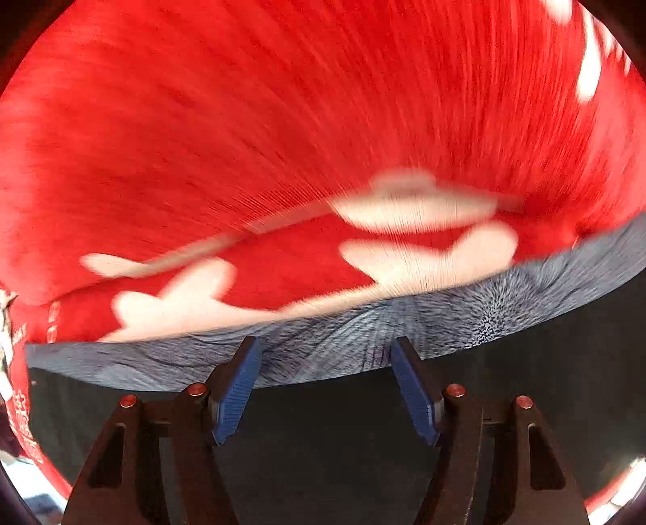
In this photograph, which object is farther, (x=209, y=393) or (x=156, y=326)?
(x=156, y=326)

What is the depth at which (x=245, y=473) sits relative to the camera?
10.7cm

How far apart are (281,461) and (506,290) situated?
16.0cm

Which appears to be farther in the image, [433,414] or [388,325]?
[388,325]

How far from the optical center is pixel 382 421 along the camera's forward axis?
4.36 inches

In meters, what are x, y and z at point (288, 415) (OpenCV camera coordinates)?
(-0.019, 0.074, 0.115)

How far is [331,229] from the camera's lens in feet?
0.34

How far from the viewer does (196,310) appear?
116 millimetres

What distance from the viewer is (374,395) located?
11.5 centimetres

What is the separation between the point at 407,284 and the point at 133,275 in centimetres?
14.9

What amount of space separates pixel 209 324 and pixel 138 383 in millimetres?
80

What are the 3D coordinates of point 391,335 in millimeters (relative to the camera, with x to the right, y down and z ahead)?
(33, 30, 117)

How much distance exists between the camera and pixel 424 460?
10.2 cm

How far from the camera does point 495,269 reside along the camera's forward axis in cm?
11.1

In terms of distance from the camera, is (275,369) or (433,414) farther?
(275,369)

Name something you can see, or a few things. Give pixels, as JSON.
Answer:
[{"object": "band", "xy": [363, 335]}]

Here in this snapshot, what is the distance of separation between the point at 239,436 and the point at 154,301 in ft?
0.29

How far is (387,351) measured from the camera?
0.12 metres
